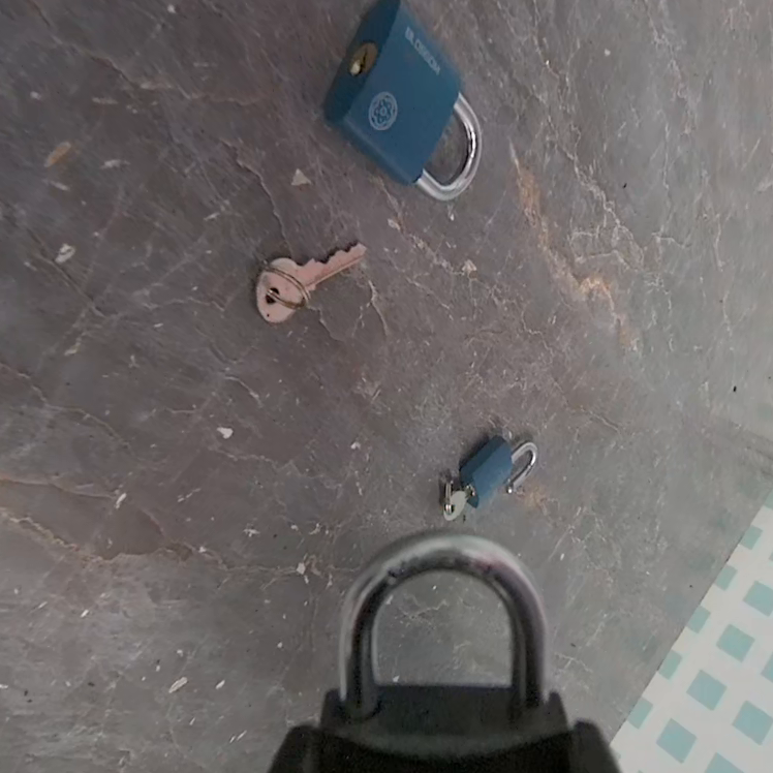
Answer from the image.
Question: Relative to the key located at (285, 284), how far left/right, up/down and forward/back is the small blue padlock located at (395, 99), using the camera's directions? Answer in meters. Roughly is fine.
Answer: 0.03 m to the right, 0.05 m up, 0.01 m back

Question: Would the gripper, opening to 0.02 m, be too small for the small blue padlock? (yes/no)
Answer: yes

